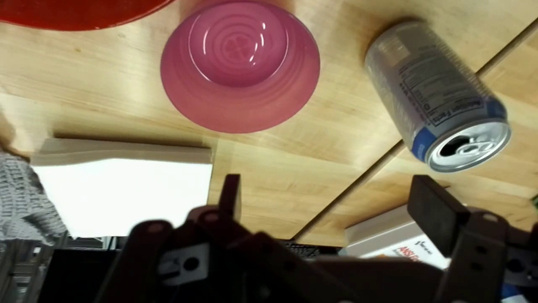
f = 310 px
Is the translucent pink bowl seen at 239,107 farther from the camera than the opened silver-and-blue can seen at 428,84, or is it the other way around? the translucent pink bowl
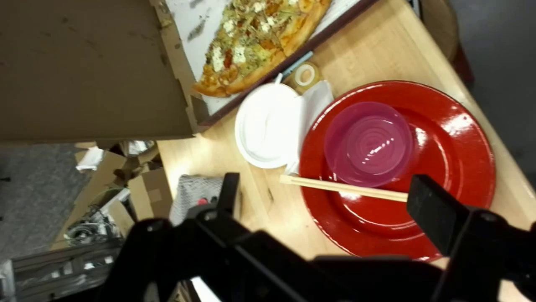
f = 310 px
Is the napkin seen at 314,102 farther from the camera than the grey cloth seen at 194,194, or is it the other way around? the grey cloth
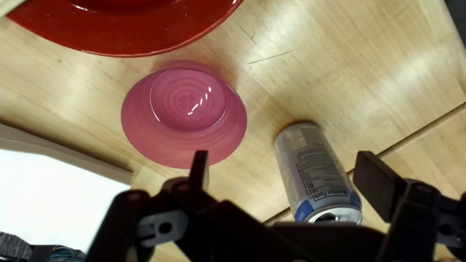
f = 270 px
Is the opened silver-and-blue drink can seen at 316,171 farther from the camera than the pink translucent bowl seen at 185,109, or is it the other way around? the pink translucent bowl
